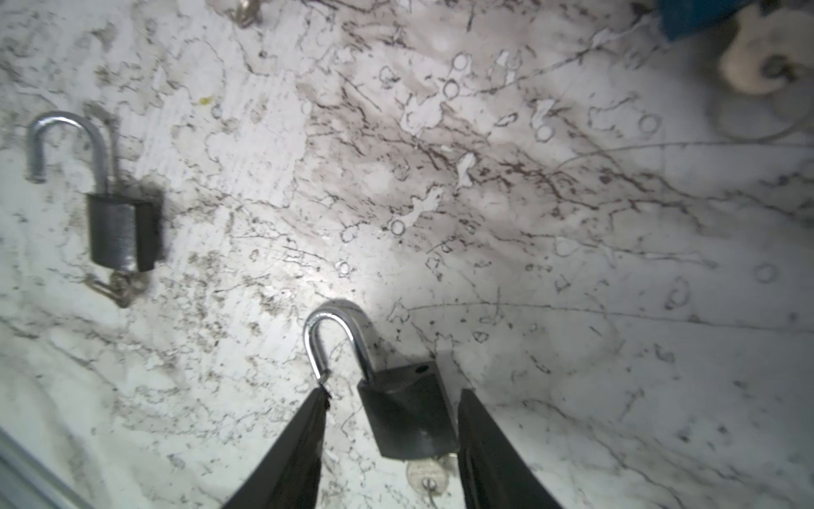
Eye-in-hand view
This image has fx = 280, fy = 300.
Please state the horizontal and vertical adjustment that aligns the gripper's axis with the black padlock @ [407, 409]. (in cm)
0.5 centimeters to the right and 0.7 centimeters down to line up with the black padlock @ [407, 409].

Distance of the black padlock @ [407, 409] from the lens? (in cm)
Maybe 10.1 centimeters.

